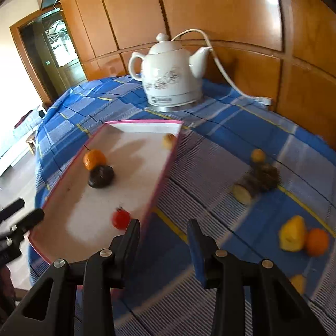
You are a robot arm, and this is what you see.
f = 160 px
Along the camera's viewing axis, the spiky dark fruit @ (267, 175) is 19.0 centimeters out.
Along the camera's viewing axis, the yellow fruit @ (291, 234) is 13.4 centimeters out.
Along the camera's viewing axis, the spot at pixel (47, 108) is 194.7 centimeters out.
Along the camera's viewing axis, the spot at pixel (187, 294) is 13.1 centimeters out.
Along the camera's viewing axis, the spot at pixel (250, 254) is 15.1 centimeters out.
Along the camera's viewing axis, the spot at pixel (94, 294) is 4.1 centimeters out.
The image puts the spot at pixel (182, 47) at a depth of 29.5 centimeters.
